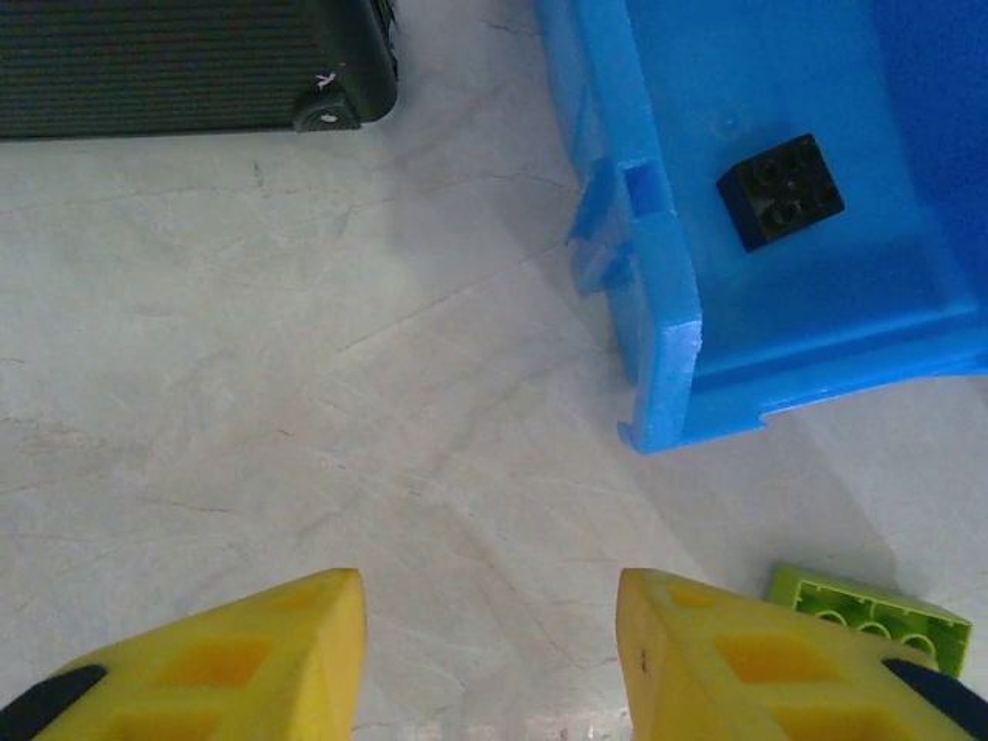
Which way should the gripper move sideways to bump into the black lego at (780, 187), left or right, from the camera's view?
Right
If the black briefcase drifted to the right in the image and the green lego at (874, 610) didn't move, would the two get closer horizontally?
Yes
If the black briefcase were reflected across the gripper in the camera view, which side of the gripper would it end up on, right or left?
Right
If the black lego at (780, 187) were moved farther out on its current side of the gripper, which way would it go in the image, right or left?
Right
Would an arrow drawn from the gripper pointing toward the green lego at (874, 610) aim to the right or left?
Right
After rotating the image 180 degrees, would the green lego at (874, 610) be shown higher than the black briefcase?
Yes
